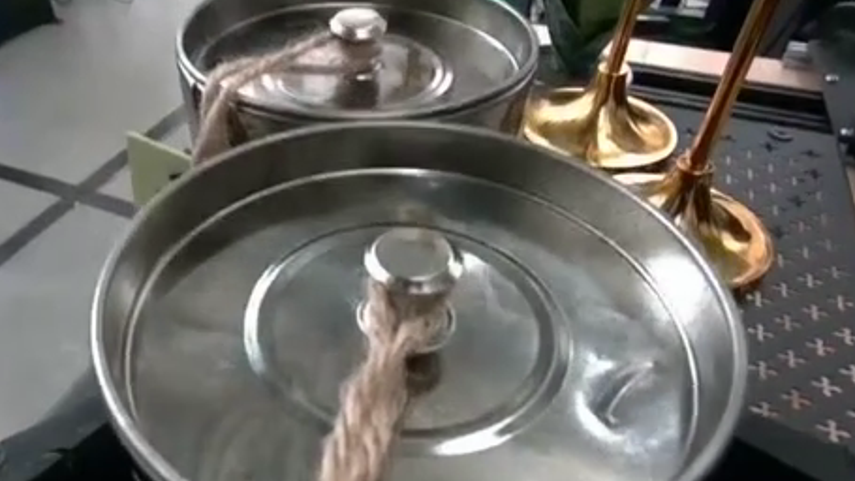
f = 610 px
In this image, how far are the gripper's fingertips from the round silver tin @ <408, 369> (cm)? Number only.
=> 2.4
